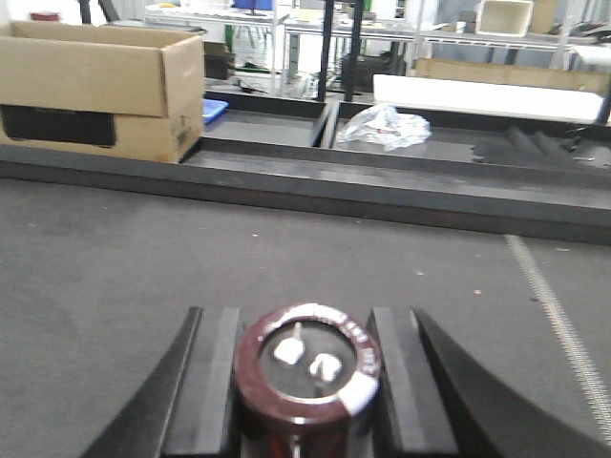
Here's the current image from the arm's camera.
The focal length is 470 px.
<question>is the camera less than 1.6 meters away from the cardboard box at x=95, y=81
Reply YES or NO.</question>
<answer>YES.</answer>
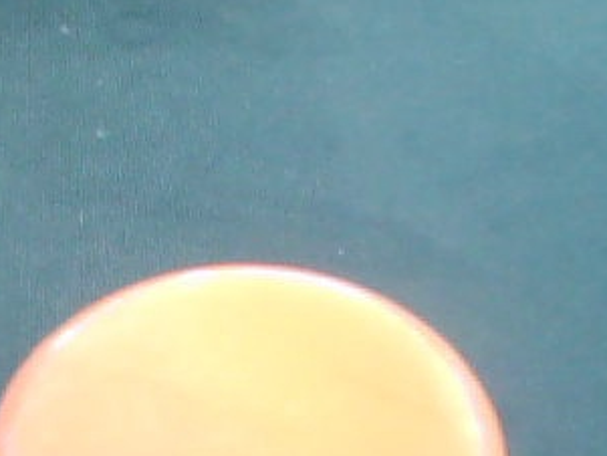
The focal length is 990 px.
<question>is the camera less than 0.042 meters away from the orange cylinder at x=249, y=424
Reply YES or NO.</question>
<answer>NO.</answer>
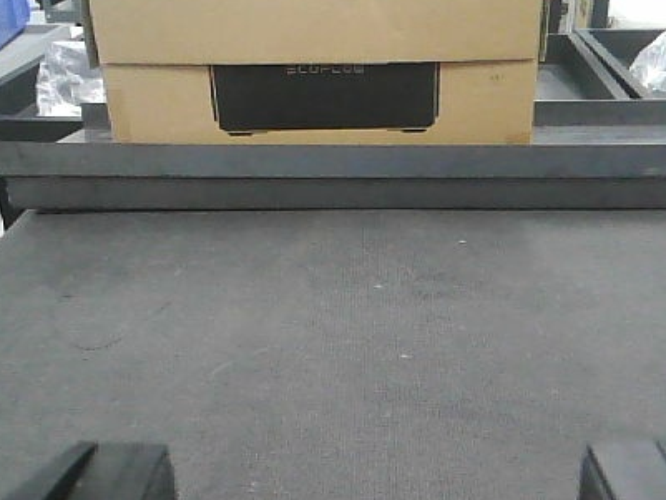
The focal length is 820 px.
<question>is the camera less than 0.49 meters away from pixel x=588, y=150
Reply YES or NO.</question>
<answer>NO.</answer>
